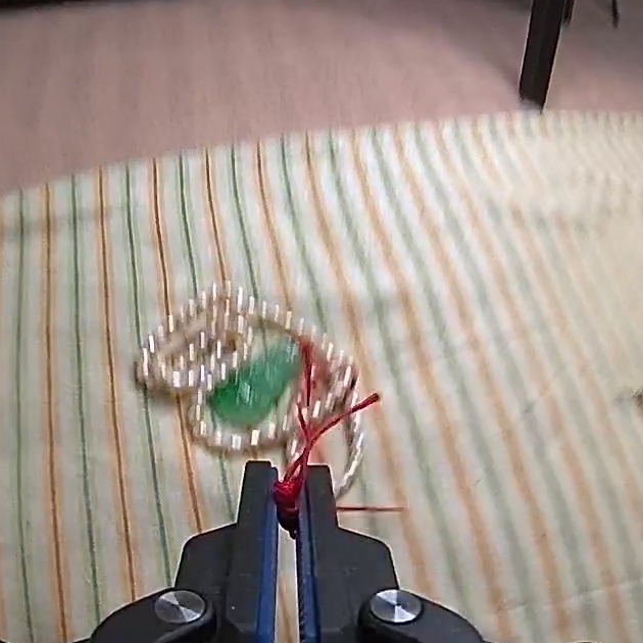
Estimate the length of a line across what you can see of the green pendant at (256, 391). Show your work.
Real span ≈ 3.2 cm
Opposite edges: (217, 422), (301, 356)
Span in the image = √((301 − 217)² + (422 − 356)²) = 107 px
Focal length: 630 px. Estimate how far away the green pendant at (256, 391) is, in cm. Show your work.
Depth = focal length × real span ÷ span in the image = 630 × 3.2 ÷ 107 = 18.8 cm
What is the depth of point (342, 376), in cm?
18.4
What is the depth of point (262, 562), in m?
0.093
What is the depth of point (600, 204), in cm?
24.0
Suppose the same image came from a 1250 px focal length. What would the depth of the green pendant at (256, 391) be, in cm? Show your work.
Depth = focal length × real span ÷ span in the image = 1250 × 3.2 ÷ 107 = 37.4 cm
